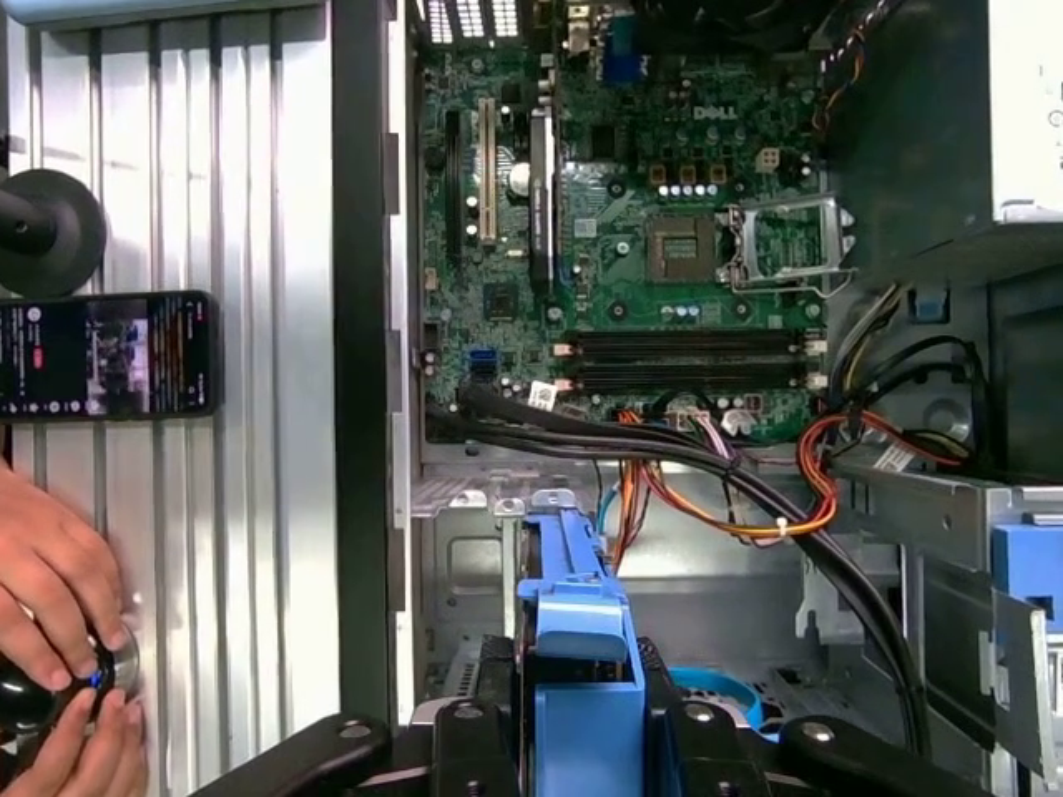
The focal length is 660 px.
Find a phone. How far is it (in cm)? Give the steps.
Position in the image: (120, 356)
Edge pixels: (109, 295), (111, 418)
Size in pixels = √((111 − 109)² + (418 − 295)²) = 123 px
Real size ≈ 7.8 cm
Distance = focal length × real size / size in pixels = 660 × 7.8 / 123 = 41.9 cm
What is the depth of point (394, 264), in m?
0.251
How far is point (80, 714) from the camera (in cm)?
37.8
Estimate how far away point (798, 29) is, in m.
0.331
